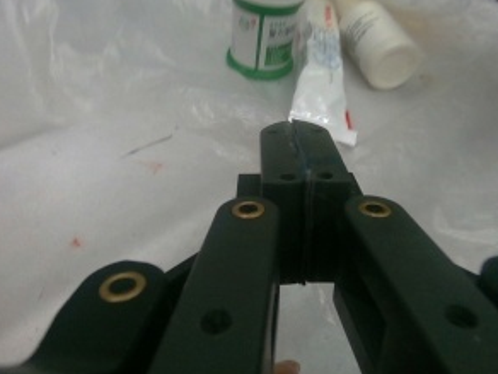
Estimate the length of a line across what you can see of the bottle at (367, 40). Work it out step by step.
True span: about 3.1 cm
Endpoints: (350, 53), (394, 21)
Apparent span = sqrt((394 - 350)^2 + (53 - 21)^2) = 54 px
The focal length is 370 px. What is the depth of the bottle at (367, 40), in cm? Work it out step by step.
Depth = focal length * true span / apparent span = 370 * 3.1 / 54 = 21.2 cm
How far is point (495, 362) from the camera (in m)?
0.043
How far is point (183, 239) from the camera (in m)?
0.135
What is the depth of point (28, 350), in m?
0.106
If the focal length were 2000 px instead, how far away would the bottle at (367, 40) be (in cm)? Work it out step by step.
Depth = focal length * true span / apparent span = 2000 * 3.1 / 54 = 114.8 cm
